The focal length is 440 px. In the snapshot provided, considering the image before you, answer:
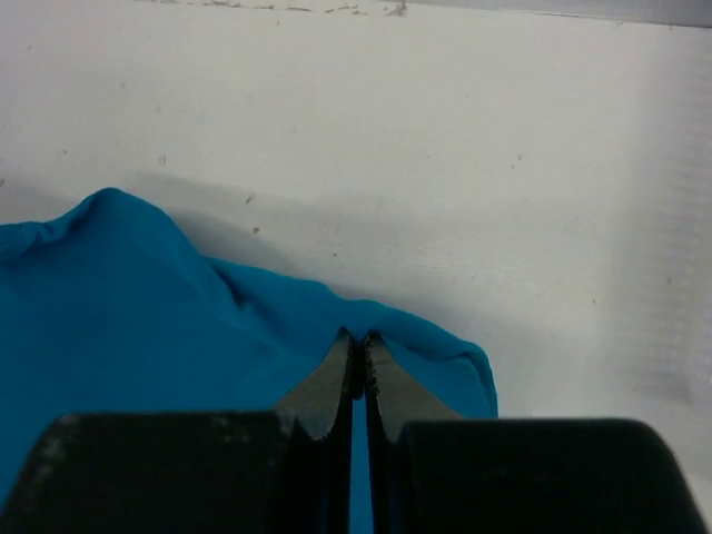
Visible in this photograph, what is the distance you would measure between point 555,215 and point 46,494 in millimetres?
350

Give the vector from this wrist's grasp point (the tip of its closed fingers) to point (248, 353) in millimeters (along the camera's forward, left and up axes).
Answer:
(177, 86, -41)

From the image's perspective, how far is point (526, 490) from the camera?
30 millimetres

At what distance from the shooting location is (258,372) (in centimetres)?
32.5

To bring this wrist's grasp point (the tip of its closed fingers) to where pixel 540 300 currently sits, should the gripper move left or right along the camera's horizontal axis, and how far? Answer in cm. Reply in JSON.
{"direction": "right", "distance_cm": 13.4}

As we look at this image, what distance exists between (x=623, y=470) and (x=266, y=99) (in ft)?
1.274

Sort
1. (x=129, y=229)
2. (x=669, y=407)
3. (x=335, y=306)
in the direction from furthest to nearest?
1. (x=129, y=229)
2. (x=669, y=407)
3. (x=335, y=306)

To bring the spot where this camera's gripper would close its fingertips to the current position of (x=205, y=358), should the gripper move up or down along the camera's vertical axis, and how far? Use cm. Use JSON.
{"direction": "down", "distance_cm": 4.7}

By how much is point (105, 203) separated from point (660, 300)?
0.439 meters

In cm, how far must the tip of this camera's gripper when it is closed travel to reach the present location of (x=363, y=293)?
20.2

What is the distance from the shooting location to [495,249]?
1.107 feet

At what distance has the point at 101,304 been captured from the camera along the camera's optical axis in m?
0.352

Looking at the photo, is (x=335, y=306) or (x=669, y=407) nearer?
(x=335, y=306)

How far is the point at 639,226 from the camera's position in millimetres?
323

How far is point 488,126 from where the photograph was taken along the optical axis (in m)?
0.341

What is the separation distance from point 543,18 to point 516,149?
0.106 meters

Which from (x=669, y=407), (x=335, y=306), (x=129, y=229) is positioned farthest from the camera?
(x=129, y=229)

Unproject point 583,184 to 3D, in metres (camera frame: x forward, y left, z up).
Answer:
(0.329, -0.166, 0.068)

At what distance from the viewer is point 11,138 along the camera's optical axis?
0.405 metres

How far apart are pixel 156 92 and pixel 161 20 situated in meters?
0.066

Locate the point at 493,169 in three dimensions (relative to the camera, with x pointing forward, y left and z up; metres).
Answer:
(0.340, -0.100, 0.081)

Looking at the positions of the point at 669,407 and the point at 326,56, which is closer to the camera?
the point at 669,407

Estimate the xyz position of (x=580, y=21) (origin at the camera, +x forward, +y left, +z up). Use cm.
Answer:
(33.3, -16.6, 19.5)

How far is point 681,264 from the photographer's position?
0.318 meters

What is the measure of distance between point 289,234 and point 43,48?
0.299 metres

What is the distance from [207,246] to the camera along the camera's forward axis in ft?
1.222
